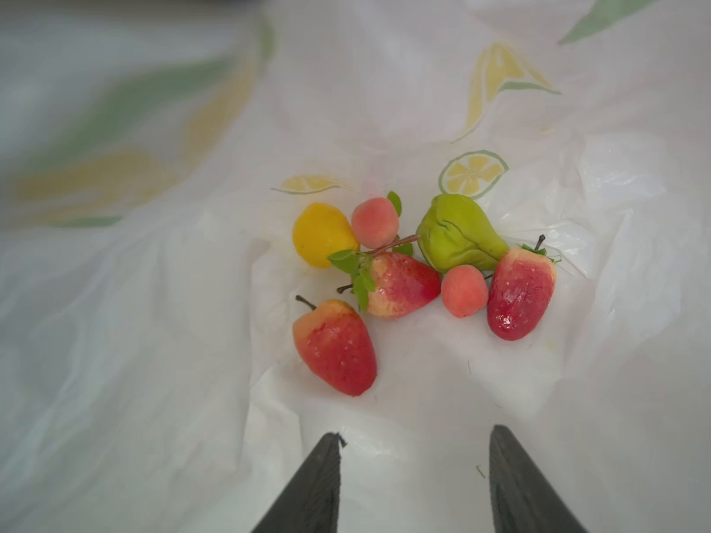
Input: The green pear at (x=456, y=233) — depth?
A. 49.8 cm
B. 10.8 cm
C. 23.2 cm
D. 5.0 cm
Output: C
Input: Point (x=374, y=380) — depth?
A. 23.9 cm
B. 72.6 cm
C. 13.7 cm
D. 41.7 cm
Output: A
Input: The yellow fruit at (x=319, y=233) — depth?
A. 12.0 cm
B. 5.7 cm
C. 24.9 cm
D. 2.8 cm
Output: C
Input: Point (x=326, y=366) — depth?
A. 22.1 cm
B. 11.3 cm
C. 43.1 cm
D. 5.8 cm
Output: A
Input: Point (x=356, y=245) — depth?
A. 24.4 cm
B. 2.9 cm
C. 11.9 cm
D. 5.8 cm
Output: A
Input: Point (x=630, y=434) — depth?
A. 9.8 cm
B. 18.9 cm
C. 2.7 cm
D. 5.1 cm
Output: B
